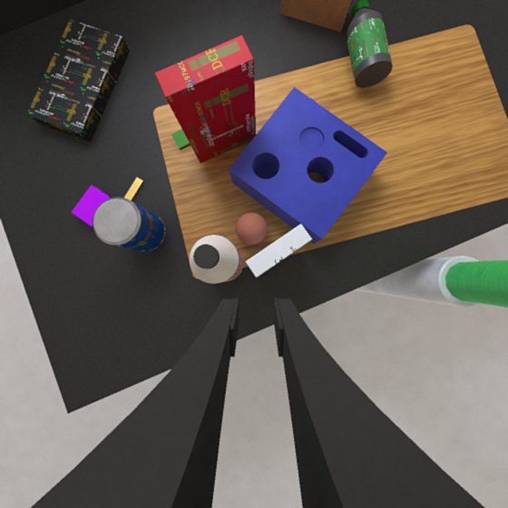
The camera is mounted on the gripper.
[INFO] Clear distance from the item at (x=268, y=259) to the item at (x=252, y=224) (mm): 22
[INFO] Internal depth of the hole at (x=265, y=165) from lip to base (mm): 51
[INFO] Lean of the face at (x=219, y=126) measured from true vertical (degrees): 0
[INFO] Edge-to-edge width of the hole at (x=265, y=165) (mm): 46
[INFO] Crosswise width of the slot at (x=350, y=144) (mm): 20
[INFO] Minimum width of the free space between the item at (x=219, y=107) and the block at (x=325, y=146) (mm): 17
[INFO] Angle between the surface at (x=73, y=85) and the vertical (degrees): 90
